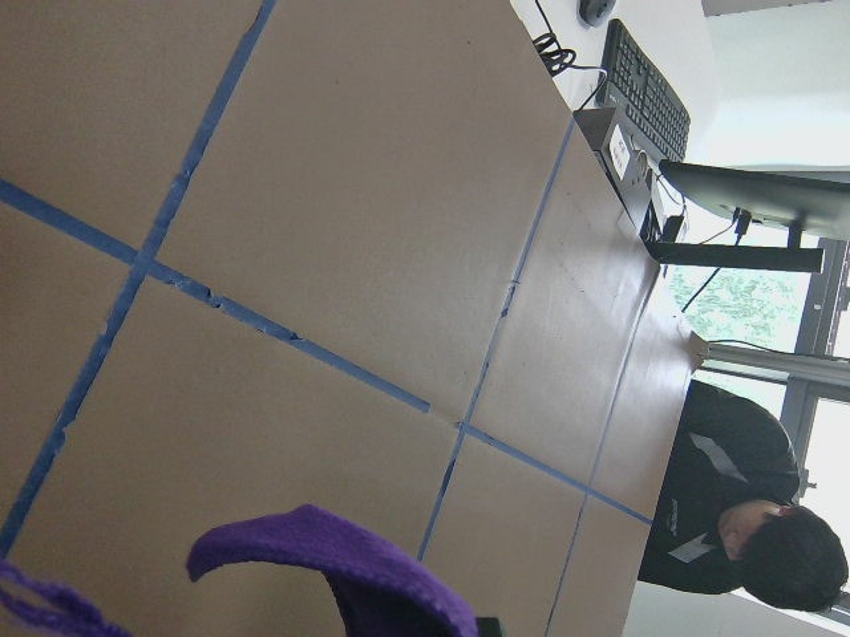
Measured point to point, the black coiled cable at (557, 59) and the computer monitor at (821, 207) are 436 mm apart.
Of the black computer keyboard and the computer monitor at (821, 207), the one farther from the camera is the black computer keyboard.
